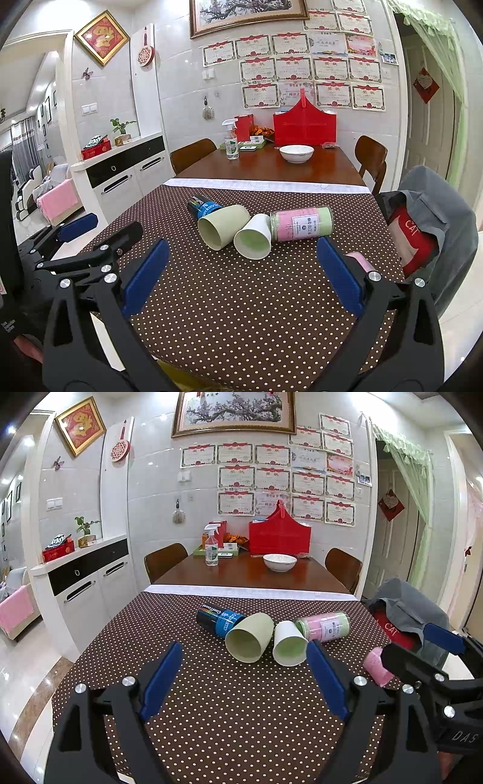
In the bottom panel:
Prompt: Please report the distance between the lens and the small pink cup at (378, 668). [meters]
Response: 0.277

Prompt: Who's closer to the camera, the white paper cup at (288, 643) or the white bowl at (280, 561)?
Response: white paper cup

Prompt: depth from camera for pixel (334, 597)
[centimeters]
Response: 64.3

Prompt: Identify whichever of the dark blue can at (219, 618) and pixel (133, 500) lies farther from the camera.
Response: pixel (133, 500)

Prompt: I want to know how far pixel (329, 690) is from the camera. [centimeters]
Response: 7.6

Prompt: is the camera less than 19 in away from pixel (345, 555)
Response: no

